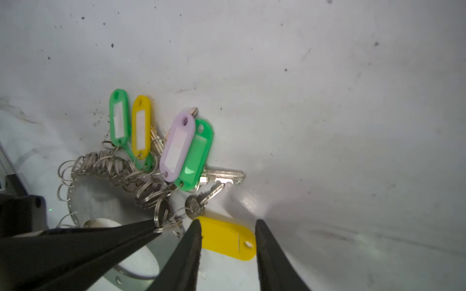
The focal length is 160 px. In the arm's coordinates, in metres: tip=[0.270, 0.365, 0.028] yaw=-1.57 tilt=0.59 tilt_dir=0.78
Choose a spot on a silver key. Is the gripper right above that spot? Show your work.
Silver key: at (195, 203)
Spot straight below the gripper: (235, 216)
Offset right in the picture ≈ -0.032 m
Offset up in the picture ≈ 0.004 m
Picture right, in the arm's axes = (cos(yaw), sin(yaw)) = (cos(-1.57), sin(-1.57)) = (0.001, -1.000)
Picture up, in the arm's axes = (-sin(yaw), cos(yaw)) = (1.000, 0.001)
Move = offset right × picture right + offset up × picture up = -0.032 × (0.001, -1.000) + 0.004 × (1.000, 0.001) = (0.004, 0.032) m
Target = tip + move = (0.270, 0.365) + (0.004, 0.032) = (0.274, 0.397) m
Distance to move = √(0.004² + 0.032²) = 0.032 m
Lined up (within 0.02 m)? 0.032 ≥ 0.02, so no
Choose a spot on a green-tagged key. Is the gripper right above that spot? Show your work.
Green-tagged key: at (187, 181)
Spot straight below the gripper: (235, 216)
Offset right in the picture ≈ -0.034 m
Offset up in the picture ≈ 0.021 m
Picture right, in the arm's axes = (cos(yaw), sin(yaw)) = (cos(-1.57), sin(-1.57)) = (0.001, -1.000)
Picture up, in the arm's axes = (-sin(yaw), cos(yaw)) = (1.000, 0.001)
Move = offset right × picture right + offset up × picture up = -0.034 × (0.001, -1.000) + 0.021 × (1.000, 0.001) = (0.021, 0.034) m
Target = tip + move = (0.270, 0.365) + (0.021, 0.034) = (0.291, 0.399) m
Distance to move = √(0.021² + 0.034²) = 0.040 m
Lined up (within 0.02 m)? 0.040 ≥ 0.02, so no
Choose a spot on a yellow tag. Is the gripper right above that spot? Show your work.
Yellow tag: at (227, 238)
Spot straight below the gripper: (235, 216)
Offset right in the picture ≈ -0.005 m
Offset up in the picture ≈ -0.013 m
Picture right, in the arm's axes = (cos(yaw), sin(yaw)) = (cos(-1.57), sin(-1.57)) = (0.001, -1.000)
Picture up, in the arm's axes = (-sin(yaw), cos(yaw)) = (1.000, 0.001)
Move = offset right × picture right + offset up × picture up = -0.005 × (0.001, -1.000) + (-0.013) × (1.000, 0.001) = (-0.013, 0.005) m
Target = tip + move = (0.270, 0.365) + (-0.013, 0.005) = (0.257, 0.370) m
Distance to move = √((-0.013)² + 0.005²) = 0.014 m
Lined up (within 0.02 m)? 0.014 < 0.02, so yes
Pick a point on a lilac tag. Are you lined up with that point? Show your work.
Lilac tag: at (177, 144)
Spot straight below the gripper: (235, 216)
Offset right in the picture ≈ -0.040 m
Offset up in the picture ≈ 0.045 m
Picture right, in the arm's axes = (cos(yaw), sin(yaw)) = (cos(-1.57), sin(-1.57)) = (0.001, -1.000)
Picture up, in the arm's axes = (-sin(yaw), cos(yaw)) = (1.000, 0.001)
Move = offset right × picture right + offset up × picture up = -0.040 × (0.001, -1.000) + 0.045 × (1.000, 0.001) = (0.045, 0.040) m
Target = tip + move = (0.270, 0.365) + (0.045, 0.040) = (0.315, 0.405) m
Distance to move = √(0.045² + 0.040²) = 0.060 m
Lined up (within 0.02 m)? 0.060 ≥ 0.02, so no
